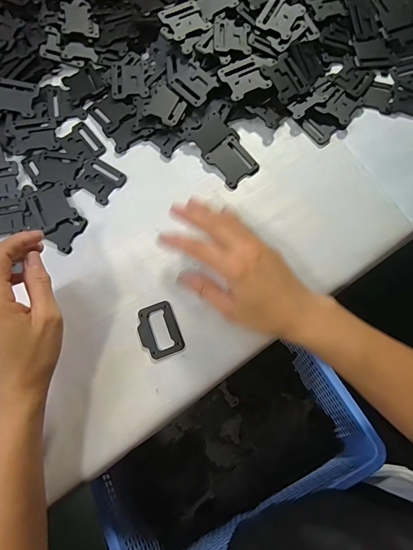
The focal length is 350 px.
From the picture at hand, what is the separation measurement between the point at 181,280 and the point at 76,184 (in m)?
0.178

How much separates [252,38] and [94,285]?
0.338 metres

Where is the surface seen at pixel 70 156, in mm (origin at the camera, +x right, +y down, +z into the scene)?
(-157, -137, 406)

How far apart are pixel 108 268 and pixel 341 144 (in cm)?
30.0

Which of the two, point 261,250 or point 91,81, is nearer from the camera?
point 261,250

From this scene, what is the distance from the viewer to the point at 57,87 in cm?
43.4

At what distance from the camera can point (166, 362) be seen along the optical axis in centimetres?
34.1

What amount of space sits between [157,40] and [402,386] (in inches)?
18.47

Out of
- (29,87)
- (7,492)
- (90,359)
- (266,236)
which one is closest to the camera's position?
(7,492)

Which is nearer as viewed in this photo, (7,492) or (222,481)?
(7,492)

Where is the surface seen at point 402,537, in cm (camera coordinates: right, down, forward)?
(11.8, 15.8, 21.1)

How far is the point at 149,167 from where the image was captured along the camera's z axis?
404mm

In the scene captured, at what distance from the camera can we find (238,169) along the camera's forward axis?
0.396 meters

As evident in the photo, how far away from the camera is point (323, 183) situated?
0.395m

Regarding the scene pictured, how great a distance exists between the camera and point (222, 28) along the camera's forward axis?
415mm

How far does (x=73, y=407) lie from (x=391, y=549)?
0.267 meters

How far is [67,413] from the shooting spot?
0.327 meters

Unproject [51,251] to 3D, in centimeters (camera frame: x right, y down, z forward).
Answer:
(-16.5, -2.5, 37.3)

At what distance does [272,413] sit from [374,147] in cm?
34.1

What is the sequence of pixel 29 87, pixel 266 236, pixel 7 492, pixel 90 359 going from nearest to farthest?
1. pixel 7 492
2. pixel 90 359
3. pixel 266 236
4. pixel 29 87

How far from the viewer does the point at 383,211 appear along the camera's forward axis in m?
0.386

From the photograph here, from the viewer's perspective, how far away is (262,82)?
400 millimetres

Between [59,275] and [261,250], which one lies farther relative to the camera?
[59,275]
